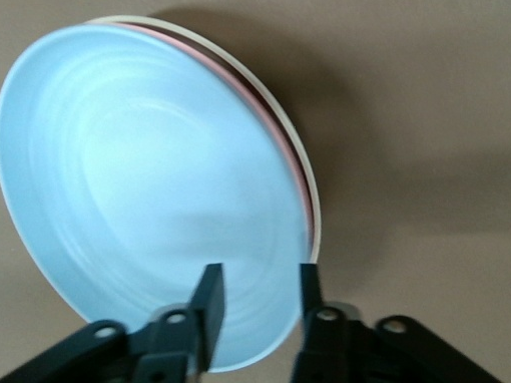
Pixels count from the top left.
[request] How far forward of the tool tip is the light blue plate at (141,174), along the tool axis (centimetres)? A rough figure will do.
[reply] Approx. 6 cm.
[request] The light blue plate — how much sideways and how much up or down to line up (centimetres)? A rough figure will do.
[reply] 7 cm left, 4 cm up.
